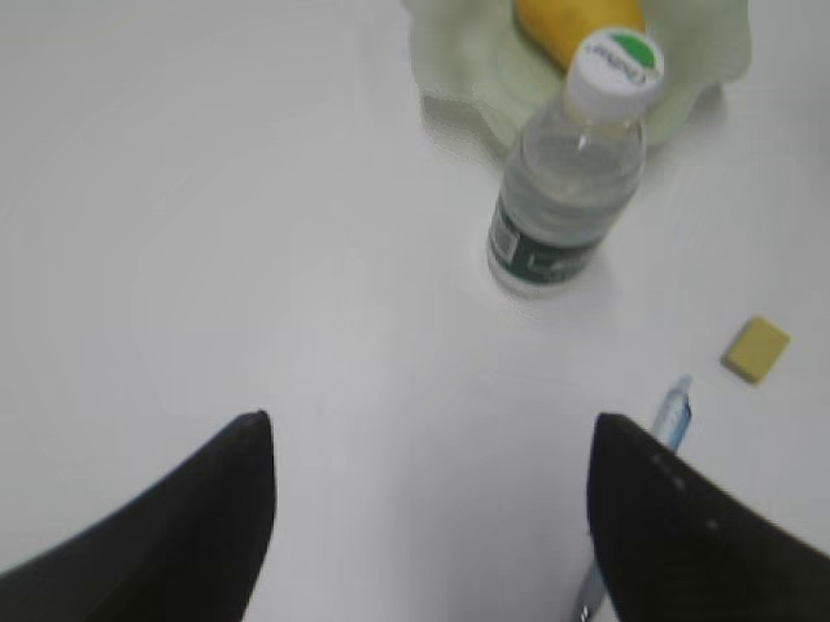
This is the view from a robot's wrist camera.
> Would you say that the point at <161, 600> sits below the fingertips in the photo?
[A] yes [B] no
[A] yes
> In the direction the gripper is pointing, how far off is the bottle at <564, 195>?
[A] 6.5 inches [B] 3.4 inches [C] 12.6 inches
[A] 6.5 inches
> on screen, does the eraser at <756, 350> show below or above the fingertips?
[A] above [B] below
[A] above
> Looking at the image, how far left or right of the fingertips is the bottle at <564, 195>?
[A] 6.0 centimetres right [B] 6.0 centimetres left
[A] 6.0 centimetres right
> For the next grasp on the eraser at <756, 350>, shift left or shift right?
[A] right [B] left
[A] right
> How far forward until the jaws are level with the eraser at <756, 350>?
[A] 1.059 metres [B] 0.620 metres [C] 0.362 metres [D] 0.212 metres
[D] 0.212 metres
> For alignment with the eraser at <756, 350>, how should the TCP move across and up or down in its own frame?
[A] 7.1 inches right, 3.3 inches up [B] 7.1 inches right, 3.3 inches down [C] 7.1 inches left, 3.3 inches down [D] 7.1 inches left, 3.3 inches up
[B] 7.1 inches right, 3.3 inches down
